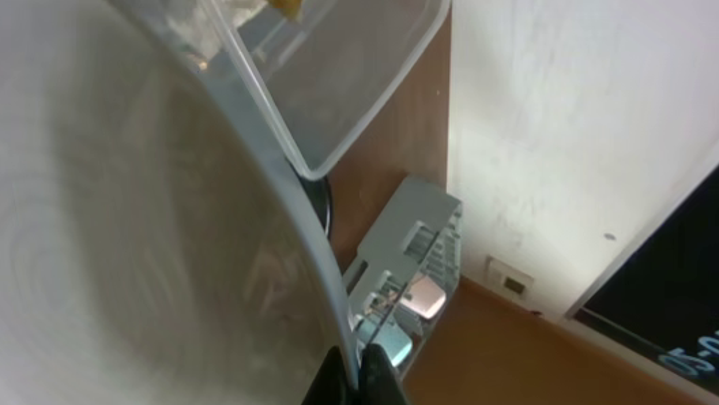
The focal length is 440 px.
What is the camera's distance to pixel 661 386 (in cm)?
112.1

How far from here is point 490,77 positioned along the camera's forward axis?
2.181ft

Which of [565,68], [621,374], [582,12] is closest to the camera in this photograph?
[582,12]

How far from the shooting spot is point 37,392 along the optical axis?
0.139 meters

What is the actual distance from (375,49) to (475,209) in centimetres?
71.0

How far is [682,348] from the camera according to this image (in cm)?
96.4

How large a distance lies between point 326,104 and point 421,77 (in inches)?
13.10

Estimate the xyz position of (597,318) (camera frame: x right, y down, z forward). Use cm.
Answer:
(58.1, 28.3, 106.8)

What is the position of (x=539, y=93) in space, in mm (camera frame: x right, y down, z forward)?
(259, -156, 635)

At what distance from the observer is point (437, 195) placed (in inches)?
28.40

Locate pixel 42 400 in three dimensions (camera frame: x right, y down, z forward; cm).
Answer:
(-10.2, 6.3, 13.9)

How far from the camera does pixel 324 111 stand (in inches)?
12.11

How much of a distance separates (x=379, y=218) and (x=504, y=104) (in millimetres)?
266

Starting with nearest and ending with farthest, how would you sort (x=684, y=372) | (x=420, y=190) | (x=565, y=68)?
(x=565, y=68) < (x=420, y=190) < (x=684, y=372)

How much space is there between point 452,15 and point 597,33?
0.189 meters

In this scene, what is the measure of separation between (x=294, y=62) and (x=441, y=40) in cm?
33.4

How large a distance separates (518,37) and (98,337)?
0.591m

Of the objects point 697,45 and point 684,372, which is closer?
point 697,45

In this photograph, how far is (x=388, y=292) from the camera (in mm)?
672

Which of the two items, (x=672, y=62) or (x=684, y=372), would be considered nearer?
(x=672, y=62)

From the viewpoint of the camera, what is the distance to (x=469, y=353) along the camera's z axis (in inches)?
48.01

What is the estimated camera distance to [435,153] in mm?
813

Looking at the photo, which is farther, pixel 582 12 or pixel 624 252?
pixel 624 252
